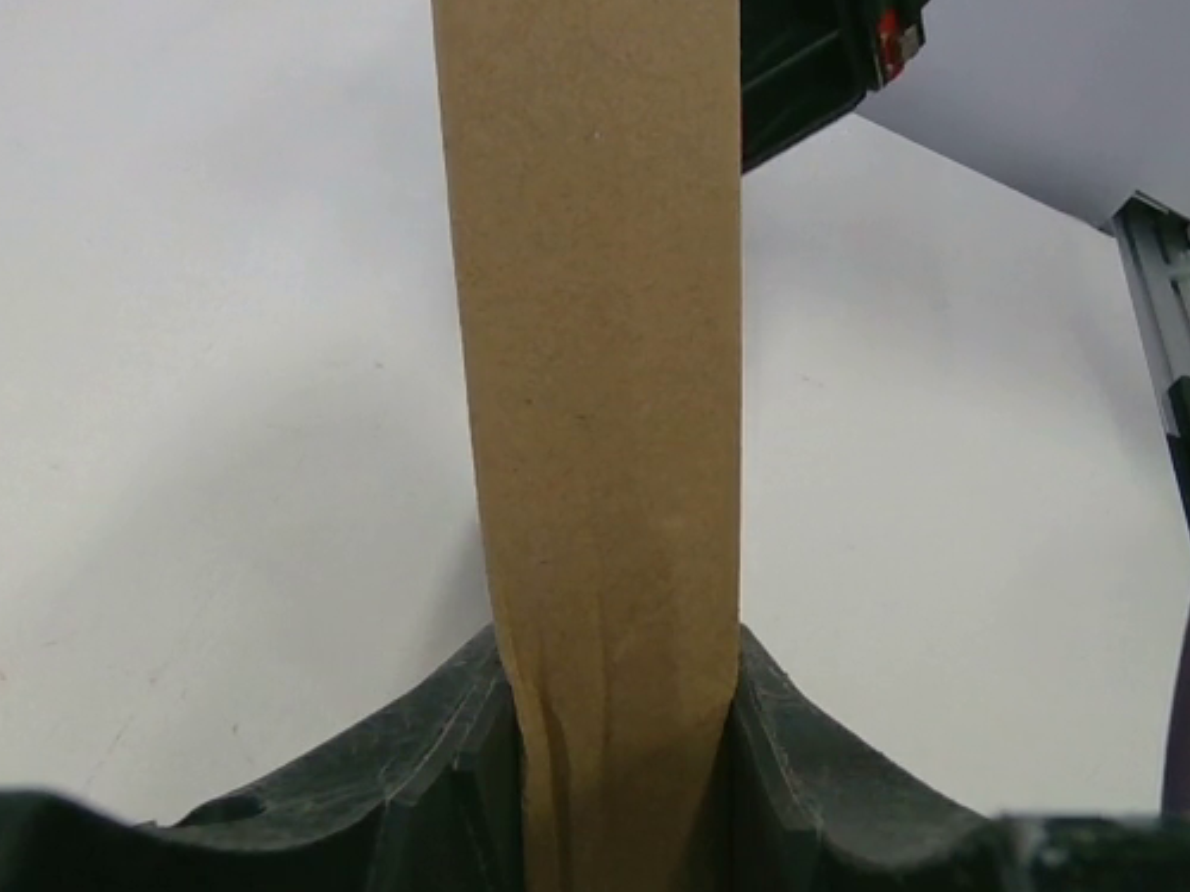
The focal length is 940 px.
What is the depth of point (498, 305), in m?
0.096
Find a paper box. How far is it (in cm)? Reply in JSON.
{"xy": [600, 381], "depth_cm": 9.9}
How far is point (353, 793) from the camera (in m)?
0.078
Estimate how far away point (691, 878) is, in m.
0.118
